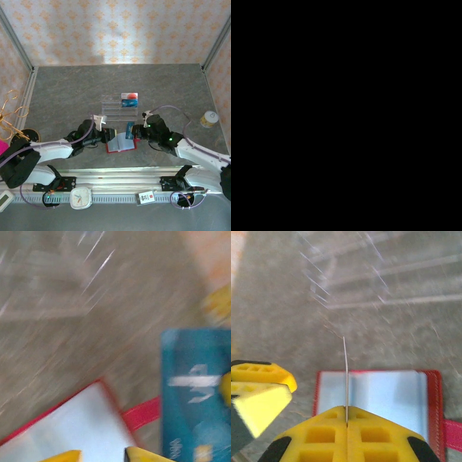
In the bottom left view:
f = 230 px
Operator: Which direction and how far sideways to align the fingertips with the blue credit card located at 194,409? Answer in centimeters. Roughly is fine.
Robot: right: 5
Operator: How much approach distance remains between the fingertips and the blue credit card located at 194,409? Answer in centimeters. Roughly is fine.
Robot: 4
